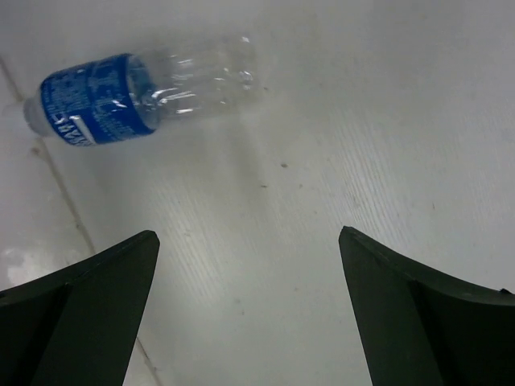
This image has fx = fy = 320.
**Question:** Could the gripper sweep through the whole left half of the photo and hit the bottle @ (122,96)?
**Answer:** yes

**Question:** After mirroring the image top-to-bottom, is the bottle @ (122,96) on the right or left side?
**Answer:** left

